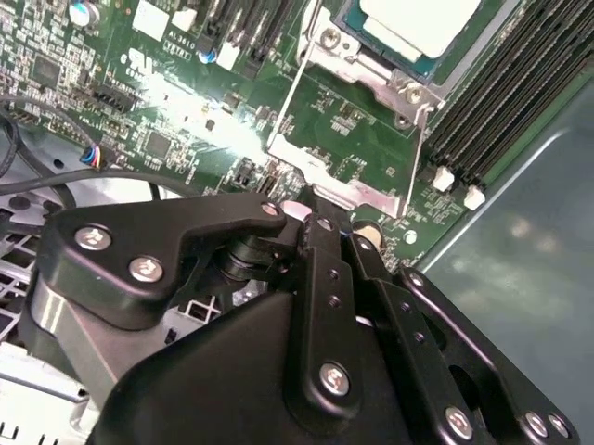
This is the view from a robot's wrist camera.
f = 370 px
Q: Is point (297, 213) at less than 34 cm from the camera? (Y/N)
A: Y
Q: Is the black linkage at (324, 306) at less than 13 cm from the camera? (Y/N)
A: Y
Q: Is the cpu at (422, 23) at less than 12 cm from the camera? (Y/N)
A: N
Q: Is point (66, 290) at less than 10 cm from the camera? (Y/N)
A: Y
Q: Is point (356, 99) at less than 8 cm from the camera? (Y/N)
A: N
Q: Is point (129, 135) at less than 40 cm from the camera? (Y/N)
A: Y
